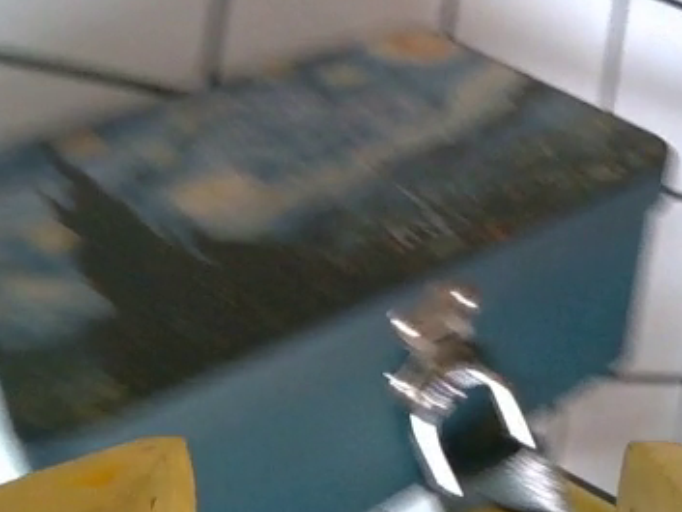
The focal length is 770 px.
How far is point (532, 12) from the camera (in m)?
0.356
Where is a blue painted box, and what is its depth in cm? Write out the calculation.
Position in the image: (190, 263)
Edge pixels: (8, 409), (644, 216)
Apparent size = sqrt((644 - 8)^2 + (409 - 216)^2) = 665 px
True size: about 15.5 cm
Distance = focal length * true size / apparent size = 770 * 15.5 / 665 = 17.9 cm
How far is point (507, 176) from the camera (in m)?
0.200
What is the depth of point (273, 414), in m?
0.158
